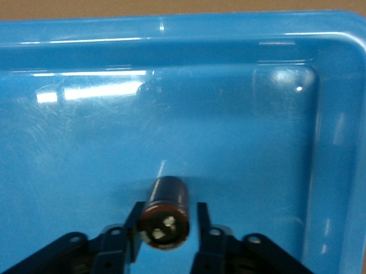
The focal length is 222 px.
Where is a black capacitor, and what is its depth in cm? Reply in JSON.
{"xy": [165, 208], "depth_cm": 12.2}
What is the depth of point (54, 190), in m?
0.168
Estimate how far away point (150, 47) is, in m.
0.131
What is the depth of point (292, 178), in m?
0.165
